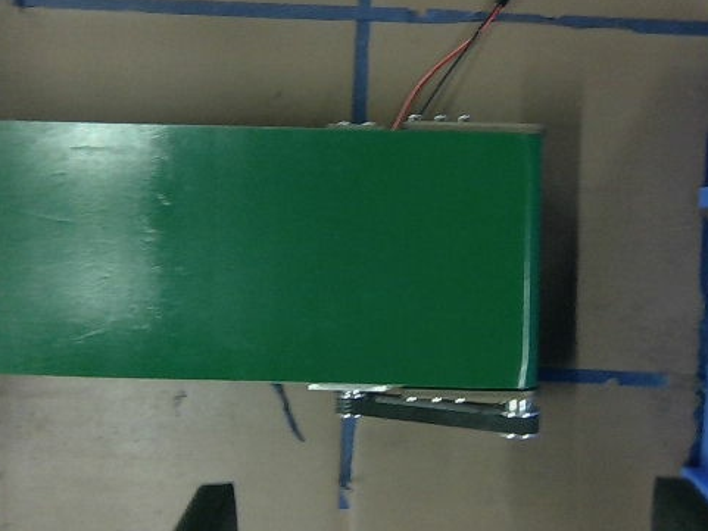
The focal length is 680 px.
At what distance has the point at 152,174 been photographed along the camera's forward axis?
1.326ft

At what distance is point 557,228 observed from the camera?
0.46m

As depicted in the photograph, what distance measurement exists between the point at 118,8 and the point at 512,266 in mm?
316

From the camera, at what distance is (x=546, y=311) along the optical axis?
45.9cm

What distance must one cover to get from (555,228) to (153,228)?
25.7 centimetres

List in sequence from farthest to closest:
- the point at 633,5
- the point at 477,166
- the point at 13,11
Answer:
the point at 13,11
the point at 633,5
the point at 477,166

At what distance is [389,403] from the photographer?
1.365ft

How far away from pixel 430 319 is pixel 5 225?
0.839ft

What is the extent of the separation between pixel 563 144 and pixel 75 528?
43.0 centimetres

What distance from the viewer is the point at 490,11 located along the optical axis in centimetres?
44.9

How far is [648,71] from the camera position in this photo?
444 millimetres

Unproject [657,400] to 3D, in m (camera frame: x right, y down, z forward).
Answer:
(0.206, 0.092, 0.458)

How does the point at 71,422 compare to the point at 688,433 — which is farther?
the point at 71,422

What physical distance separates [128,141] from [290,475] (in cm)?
24.7

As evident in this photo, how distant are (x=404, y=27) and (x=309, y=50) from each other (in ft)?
0.21

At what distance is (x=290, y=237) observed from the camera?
0.40 metres

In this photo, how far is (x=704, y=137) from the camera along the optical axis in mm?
444

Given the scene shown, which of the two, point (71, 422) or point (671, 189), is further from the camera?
point (71, 422)

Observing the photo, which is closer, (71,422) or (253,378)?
(253,378)

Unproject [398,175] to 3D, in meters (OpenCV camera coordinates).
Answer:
(0.025, -0.052, 0.393)

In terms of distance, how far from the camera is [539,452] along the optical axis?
18.38 inches

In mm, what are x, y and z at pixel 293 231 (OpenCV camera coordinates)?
(-35, -20, 401)

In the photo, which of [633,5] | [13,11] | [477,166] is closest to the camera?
[477,166]
